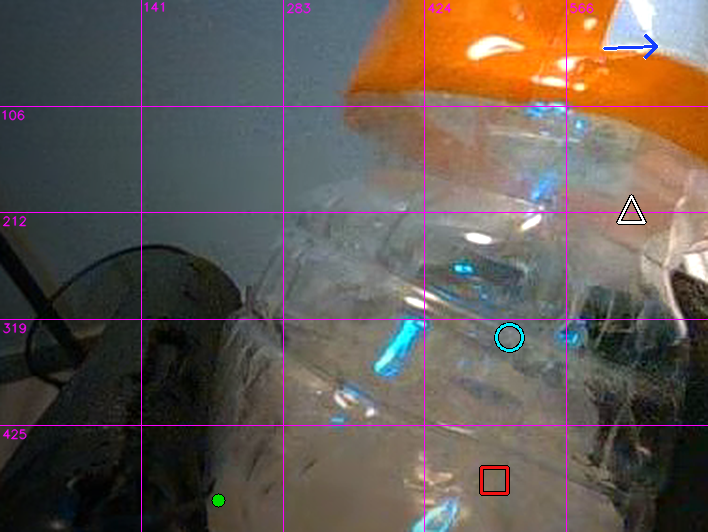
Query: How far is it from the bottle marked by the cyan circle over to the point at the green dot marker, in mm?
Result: Around 33mm.
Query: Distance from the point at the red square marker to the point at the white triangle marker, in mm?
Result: Around 27mm.
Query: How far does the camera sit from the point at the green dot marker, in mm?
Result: Around 76mm.
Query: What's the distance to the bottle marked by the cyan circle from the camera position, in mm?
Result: Around 68mm.
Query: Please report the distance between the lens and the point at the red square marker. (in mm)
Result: Around 70mm.
